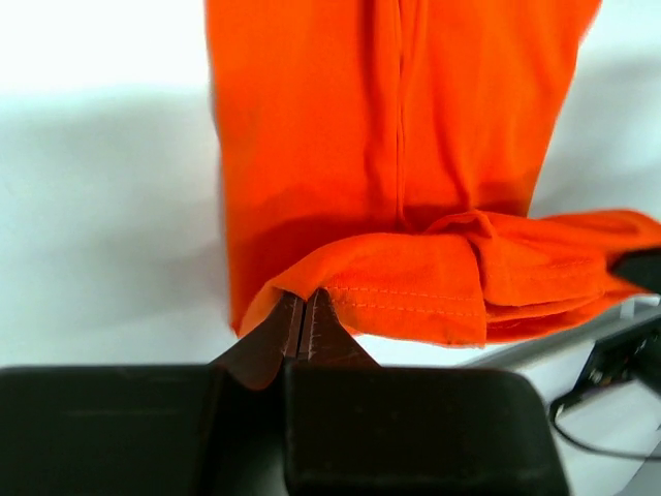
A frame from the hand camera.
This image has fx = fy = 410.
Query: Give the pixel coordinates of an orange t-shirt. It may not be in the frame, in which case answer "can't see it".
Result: (392, 124)
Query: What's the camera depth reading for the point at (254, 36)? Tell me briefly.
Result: Measured from the camera, the point at (254, 36) is 6.2 in away.
